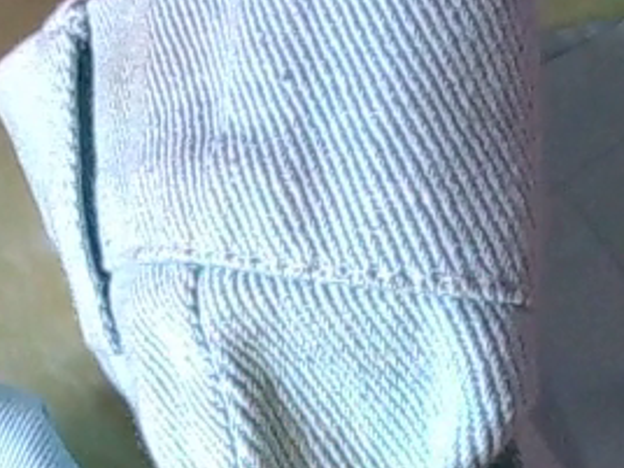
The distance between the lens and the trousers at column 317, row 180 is 11 centimetres.
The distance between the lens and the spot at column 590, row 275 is 32 centimetres.
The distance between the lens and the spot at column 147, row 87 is 14 centimetres.
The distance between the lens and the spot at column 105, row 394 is 24 centimetres.
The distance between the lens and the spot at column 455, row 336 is 11 centimetres.
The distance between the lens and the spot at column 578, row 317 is 31 centimetres.
